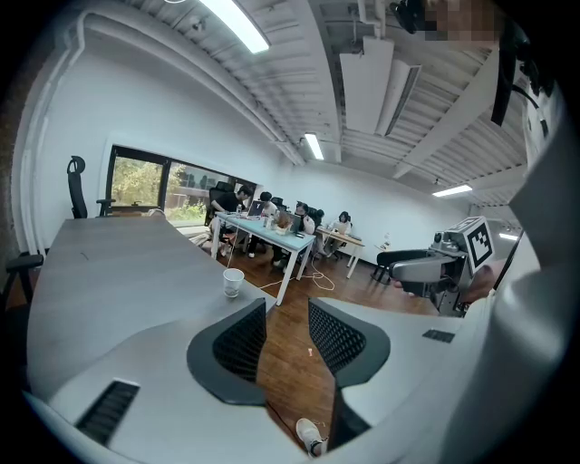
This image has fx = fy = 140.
**For this image, is the camera closer to the spot at pixel x=401, y=272 or not, when compared with the spot at pixel x=241, y=292? True or false?**
True

**Locate the cup and estimate the distance from the camera (m).**
x=233, y=282, 0.4m

**distance camera the spot at pixel x=266, y=103
I need it in m. Round it.**
The depth is 2.2m.

